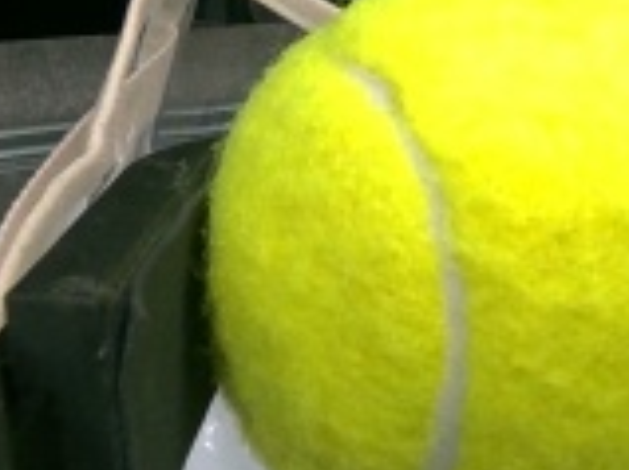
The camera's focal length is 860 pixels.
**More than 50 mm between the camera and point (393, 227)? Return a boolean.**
true

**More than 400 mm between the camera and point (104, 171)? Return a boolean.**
false

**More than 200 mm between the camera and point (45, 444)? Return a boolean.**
false

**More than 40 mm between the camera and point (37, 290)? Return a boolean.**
true

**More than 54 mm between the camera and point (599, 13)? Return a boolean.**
true

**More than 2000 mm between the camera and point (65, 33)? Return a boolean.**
false

